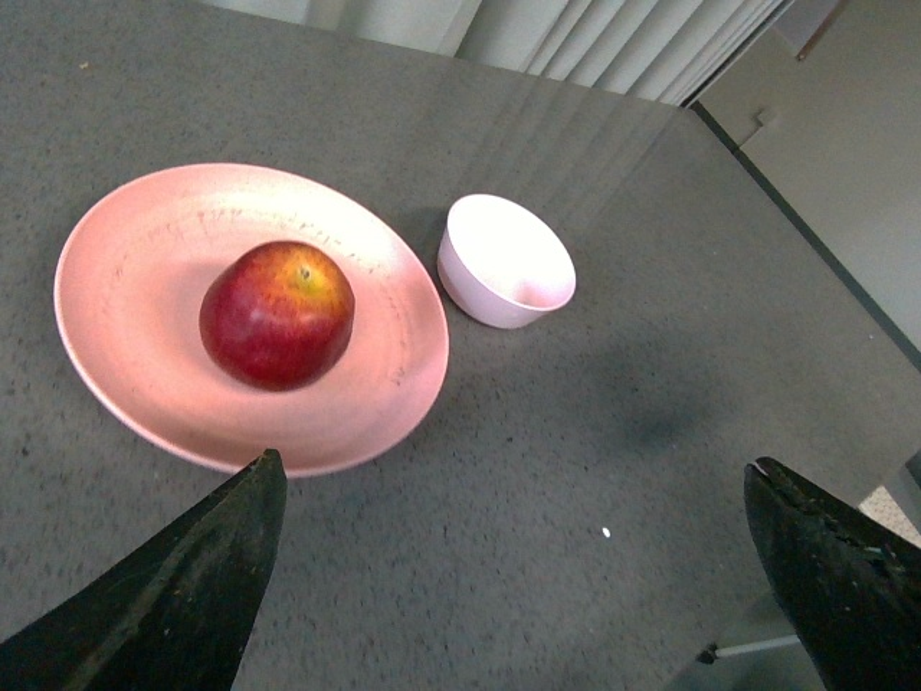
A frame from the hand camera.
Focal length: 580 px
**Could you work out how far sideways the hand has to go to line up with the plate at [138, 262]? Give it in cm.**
left: 19.7

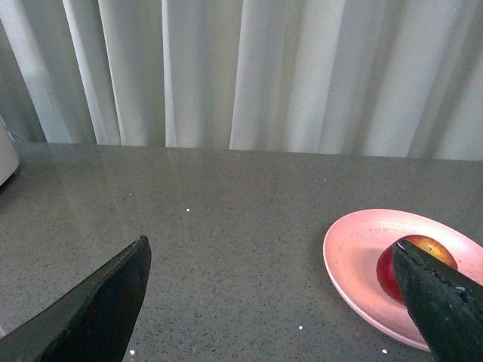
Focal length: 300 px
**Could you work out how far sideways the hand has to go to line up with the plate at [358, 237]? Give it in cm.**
right: 17.0

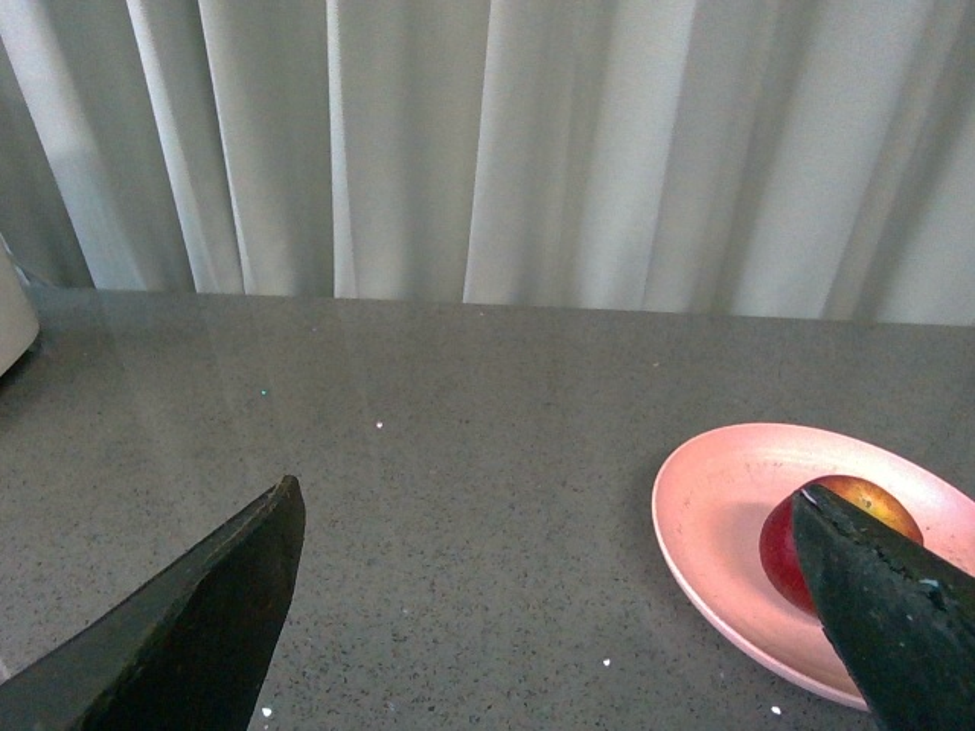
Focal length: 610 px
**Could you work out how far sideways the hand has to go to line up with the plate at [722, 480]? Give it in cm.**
right: 17.0

